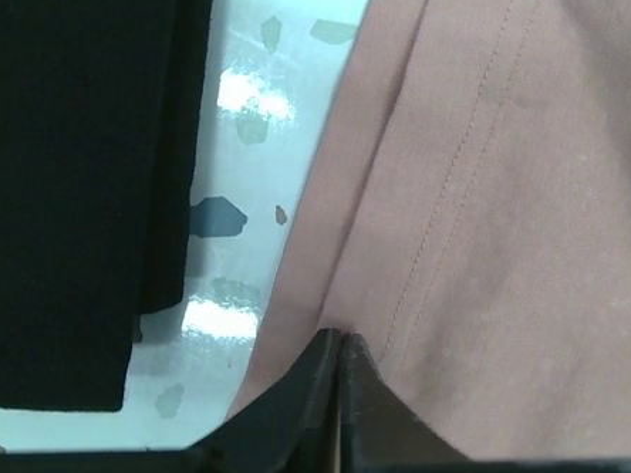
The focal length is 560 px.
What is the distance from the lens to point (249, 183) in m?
0.147

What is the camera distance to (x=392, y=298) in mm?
147

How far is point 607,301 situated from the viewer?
0.473ft

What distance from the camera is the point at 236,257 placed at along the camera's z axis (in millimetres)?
151

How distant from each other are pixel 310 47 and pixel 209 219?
0.168 ft

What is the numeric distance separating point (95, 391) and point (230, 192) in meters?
0.058

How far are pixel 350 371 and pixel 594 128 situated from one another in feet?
0.293

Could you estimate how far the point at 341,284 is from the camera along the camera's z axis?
147 mm

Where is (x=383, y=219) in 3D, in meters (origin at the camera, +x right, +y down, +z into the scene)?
(0.018, -0.004, 0.143)

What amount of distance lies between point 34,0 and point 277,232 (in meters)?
0.073

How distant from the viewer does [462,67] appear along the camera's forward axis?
5.36 inches

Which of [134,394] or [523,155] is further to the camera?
[134,394]

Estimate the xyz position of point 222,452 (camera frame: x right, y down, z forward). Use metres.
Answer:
(-0.012, 0.028, 0.073)

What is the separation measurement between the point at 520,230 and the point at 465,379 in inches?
1.74

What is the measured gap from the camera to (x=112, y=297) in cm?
12.7

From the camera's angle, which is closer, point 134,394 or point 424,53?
point 424,53

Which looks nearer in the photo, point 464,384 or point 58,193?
point 58,193

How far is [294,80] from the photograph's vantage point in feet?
0.463

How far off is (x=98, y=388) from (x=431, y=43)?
0.374ft

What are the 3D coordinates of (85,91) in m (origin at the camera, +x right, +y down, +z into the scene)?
(-0.047, -0.030, 0.120)

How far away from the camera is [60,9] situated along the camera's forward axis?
117mm
